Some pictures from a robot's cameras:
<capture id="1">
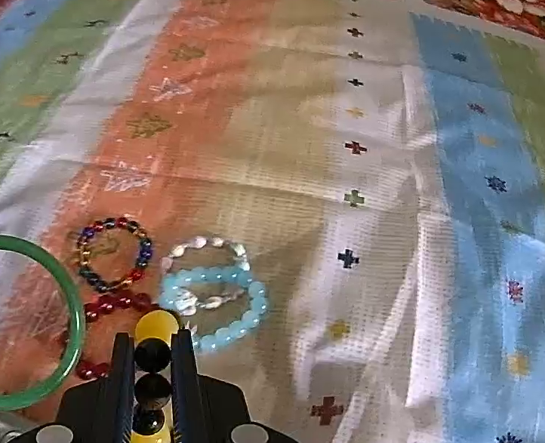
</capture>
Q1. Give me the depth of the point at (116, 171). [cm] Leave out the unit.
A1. 38

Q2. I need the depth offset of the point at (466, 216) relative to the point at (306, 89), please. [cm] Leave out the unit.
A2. -10

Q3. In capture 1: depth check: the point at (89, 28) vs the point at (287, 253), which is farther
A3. point at (89, 28)

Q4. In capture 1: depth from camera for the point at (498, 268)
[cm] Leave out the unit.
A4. 34

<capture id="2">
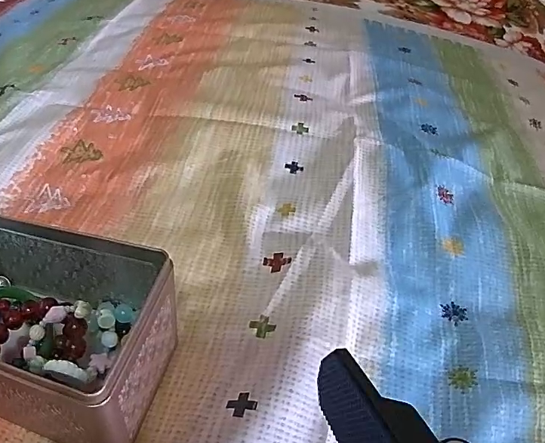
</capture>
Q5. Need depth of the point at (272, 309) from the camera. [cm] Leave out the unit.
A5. 29

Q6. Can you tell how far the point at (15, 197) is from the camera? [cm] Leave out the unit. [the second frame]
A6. 34

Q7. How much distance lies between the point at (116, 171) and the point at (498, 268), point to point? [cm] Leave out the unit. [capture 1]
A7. 33

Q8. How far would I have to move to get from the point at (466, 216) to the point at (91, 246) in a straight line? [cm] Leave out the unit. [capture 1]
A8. 30

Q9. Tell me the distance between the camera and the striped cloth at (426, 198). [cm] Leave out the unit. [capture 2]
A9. 39

